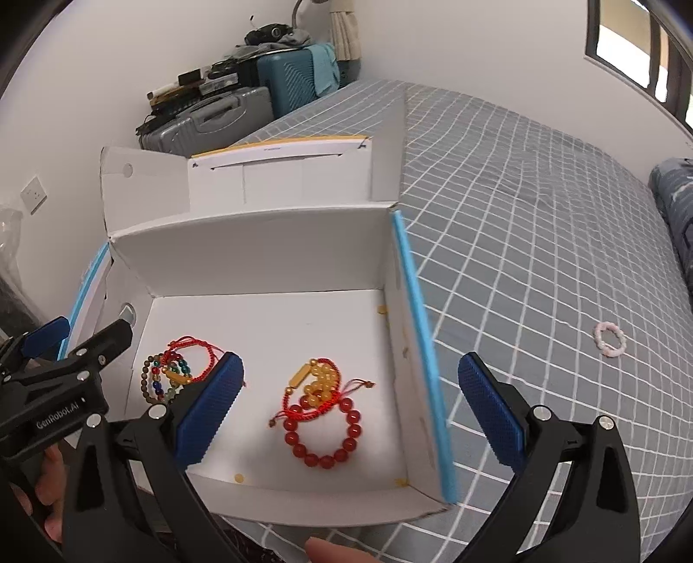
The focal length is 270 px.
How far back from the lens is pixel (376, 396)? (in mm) 241 mm
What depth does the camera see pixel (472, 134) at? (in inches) 26.8 in
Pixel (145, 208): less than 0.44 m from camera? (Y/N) Y
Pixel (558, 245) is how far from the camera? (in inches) 15.3 in
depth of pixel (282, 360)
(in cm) 26.4 cm
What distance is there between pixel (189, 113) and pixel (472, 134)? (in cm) 88.0 cm
